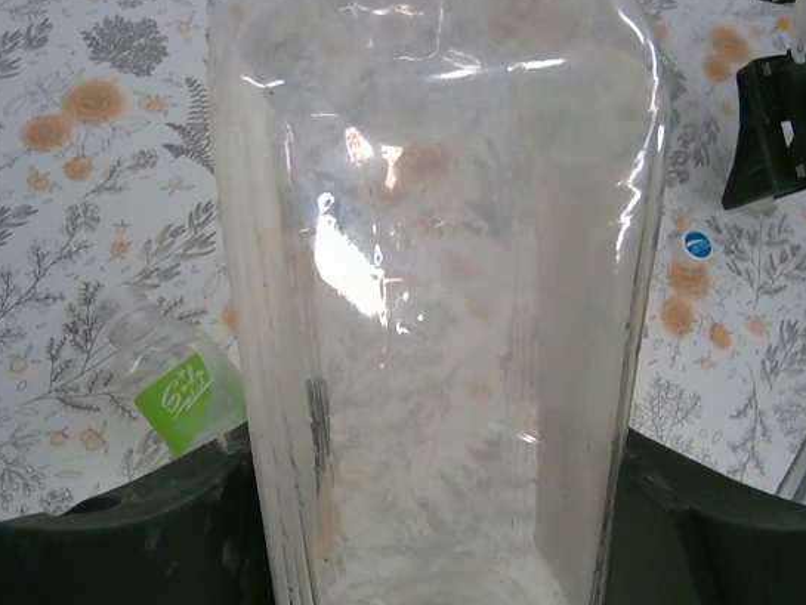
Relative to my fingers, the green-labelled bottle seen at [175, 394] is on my left.
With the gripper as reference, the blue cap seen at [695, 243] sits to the right.
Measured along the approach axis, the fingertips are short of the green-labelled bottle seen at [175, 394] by 9.1 centimeters.
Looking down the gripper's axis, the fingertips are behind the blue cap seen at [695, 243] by 27.8 centimeters.
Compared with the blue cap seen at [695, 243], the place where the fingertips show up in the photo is lower.
